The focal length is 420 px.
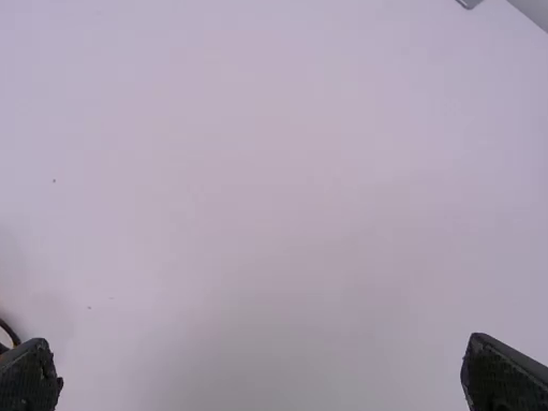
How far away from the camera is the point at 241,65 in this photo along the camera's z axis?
267 millimetres

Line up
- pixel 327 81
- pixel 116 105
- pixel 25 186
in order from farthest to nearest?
pixel 327 81 > pixel 116 105 > pixel 25 186

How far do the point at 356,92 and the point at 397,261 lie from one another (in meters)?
0.109

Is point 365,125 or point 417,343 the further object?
point 365,125

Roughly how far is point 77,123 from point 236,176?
9.9cm

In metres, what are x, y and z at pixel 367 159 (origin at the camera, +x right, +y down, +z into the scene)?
(0.056, -0.028, 0.258)

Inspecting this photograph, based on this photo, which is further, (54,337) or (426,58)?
(426,58)

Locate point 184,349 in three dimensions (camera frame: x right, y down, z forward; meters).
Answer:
(-0.046, 0.074, 0.214)

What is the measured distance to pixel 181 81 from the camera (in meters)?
0.258

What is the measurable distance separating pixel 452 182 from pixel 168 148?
0.172 meters

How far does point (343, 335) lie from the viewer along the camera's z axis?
225 millimetres

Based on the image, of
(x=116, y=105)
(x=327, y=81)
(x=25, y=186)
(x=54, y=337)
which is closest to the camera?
(x=54, y=337)

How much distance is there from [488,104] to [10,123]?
29.8cm

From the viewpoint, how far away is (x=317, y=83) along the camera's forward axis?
0.270 metres

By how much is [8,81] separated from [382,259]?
24.5cm

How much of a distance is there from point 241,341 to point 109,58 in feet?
0.615

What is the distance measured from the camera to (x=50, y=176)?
0.758 ft

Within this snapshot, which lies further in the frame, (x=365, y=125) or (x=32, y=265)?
(x=365, y=125)

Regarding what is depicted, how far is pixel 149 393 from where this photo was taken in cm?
20.5

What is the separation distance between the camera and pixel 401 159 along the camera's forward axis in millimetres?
261

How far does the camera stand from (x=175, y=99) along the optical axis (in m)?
0.254

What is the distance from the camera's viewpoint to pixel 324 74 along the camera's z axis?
0.272 metres

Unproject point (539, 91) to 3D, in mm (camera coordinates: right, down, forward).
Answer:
(180, -77, 289)
